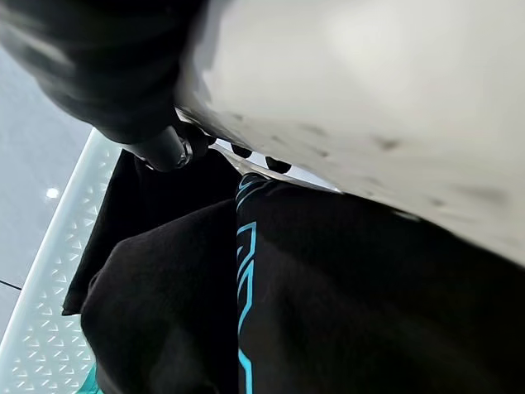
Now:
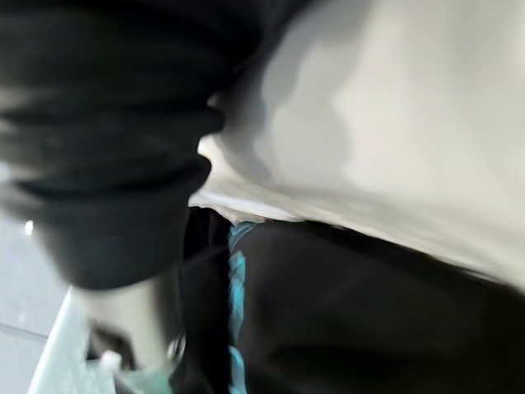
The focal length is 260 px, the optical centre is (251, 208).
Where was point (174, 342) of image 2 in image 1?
on the gripper
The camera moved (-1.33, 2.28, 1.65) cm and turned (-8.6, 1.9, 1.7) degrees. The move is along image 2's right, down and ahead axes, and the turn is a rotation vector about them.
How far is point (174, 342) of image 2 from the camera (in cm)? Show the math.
Match in image 1: it moves with the camera, so can't triangulate
Depth by eye: about 9.1 cm
